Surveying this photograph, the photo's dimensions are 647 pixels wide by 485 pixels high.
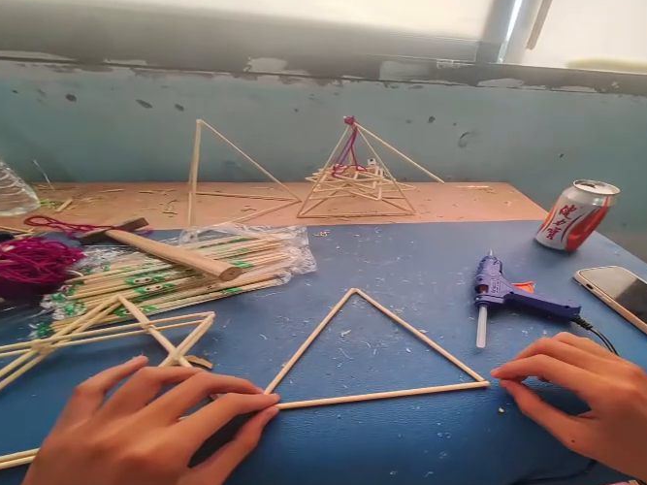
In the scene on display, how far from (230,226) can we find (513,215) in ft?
1.48

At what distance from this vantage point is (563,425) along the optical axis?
144mm

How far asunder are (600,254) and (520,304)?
23.2 centimetres

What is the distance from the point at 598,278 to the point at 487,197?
0.32 m

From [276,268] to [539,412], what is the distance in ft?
1.00

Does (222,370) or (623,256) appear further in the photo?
(623,256)

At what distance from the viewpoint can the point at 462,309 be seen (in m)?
0.29

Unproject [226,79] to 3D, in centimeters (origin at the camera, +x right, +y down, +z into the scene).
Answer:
(-14.0, -33.0, 58.8)

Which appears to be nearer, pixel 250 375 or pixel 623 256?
pixel 250 375

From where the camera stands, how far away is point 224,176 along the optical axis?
708 mm

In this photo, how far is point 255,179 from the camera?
71.4 cm

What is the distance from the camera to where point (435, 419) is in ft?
0.62

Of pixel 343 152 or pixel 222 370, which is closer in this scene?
pixel 222 370

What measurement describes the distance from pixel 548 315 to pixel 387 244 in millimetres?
233

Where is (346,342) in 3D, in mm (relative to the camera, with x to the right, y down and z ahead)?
(20, 121, 270)

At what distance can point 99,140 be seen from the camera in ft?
2.17

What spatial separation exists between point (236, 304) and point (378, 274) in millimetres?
158

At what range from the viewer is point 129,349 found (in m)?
0.30

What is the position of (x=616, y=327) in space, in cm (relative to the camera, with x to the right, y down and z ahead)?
(29.9, 11.2, 24.6)

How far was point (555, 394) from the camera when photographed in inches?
6.56

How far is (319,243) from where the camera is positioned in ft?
1.45
